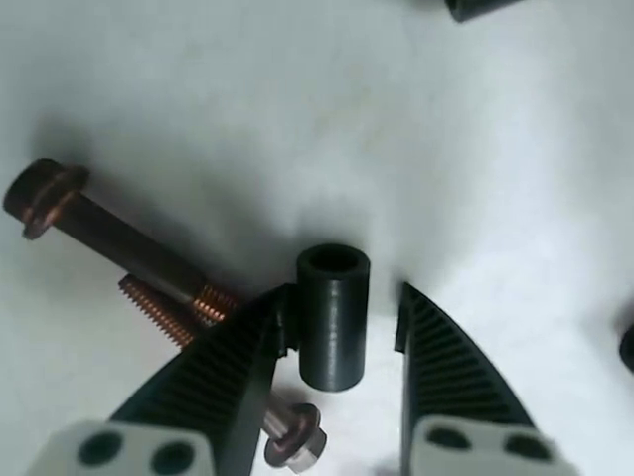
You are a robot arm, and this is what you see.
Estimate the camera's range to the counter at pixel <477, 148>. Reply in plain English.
The depth of the counter at pixel <477, 148> is 90 millimeters.
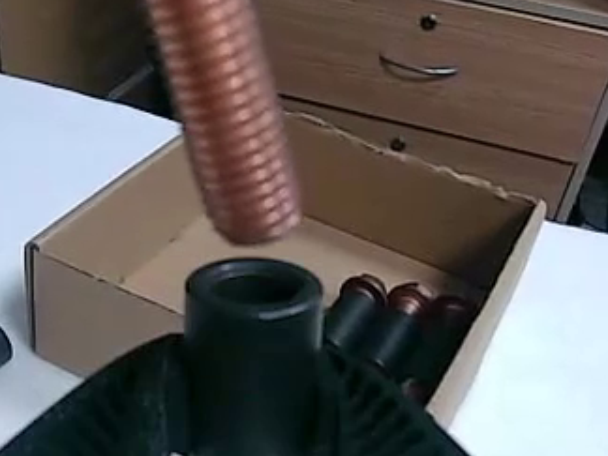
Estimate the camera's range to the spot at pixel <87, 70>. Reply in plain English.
The depth of the spot at pixel <87, 70> is 1428 millimeters.
